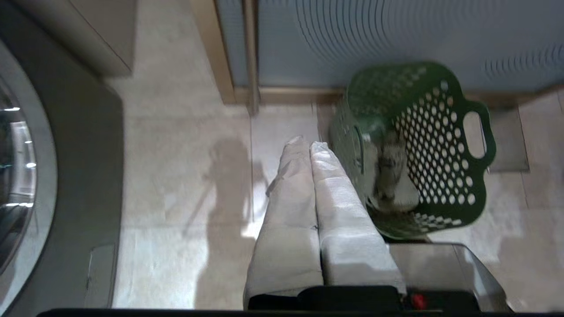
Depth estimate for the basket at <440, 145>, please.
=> 0.743 meters
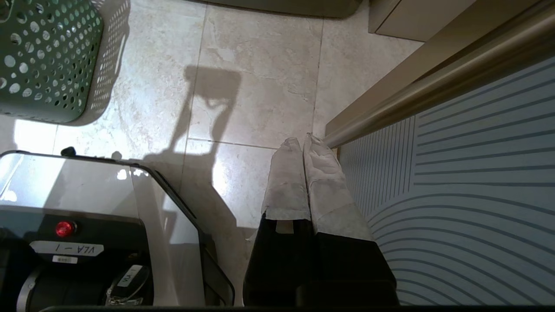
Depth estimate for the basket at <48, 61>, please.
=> 0.570 meters
